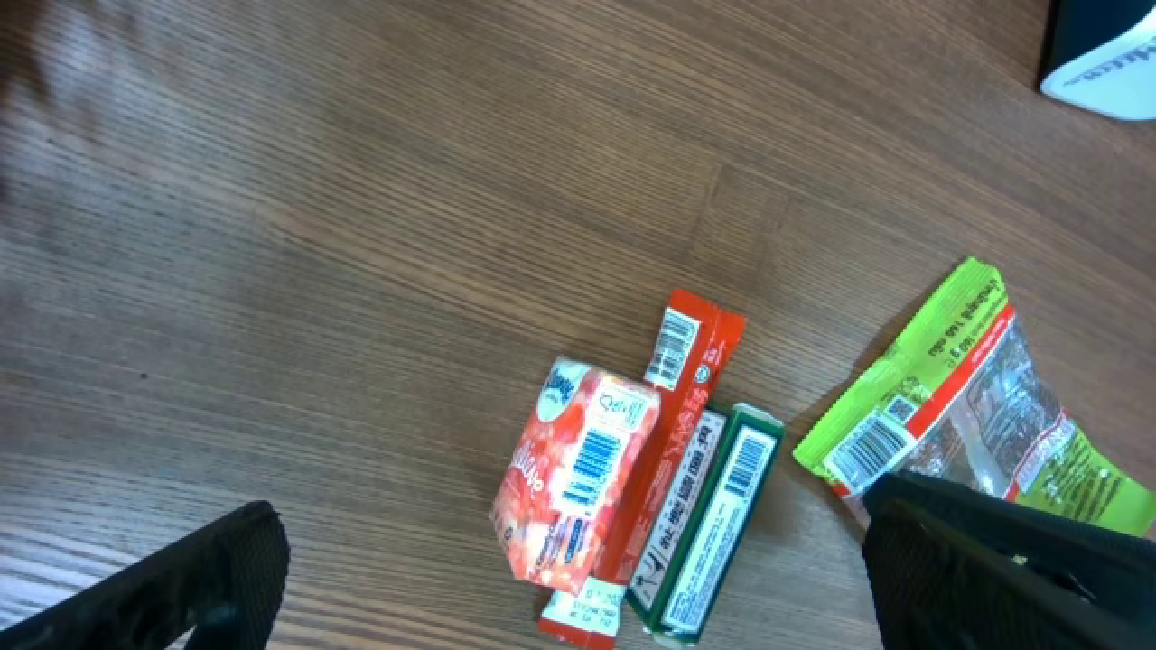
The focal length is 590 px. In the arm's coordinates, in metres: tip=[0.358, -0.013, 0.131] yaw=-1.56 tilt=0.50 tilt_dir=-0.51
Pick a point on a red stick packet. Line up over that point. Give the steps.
Red stick packet: at (699, 333)
Going straight down, the gripper lands at: (481, 399)
Offset right in the image ≈ 0.091 m
Offset up in the image ≈ 0.027 m
Image right, in the arm's axes = (cos(yaw), sin(yaw)) = (cos(-1.56), sin(-1.56)) = (0.011, -1.000)
Image up, in the arm's axes = (-sin(yaw), cos(yaw)) = (1.000, 0.011)
Move = offset right × image right + offset up × image up = 0.091 × (0.011, -1.000) + 0.027 × (1.000, 0.011) = (0.028, -0.091) m
Goal = tip + move = (0.358, -0.013) + (0.028, -0.091) = (0.386, -0.104) m
Length of the move = √(0.028² + (-0.091)²) = 0.095 m
Lined up to begin with (within 0.02 m)? 0.095 ≥ 0.02, so no
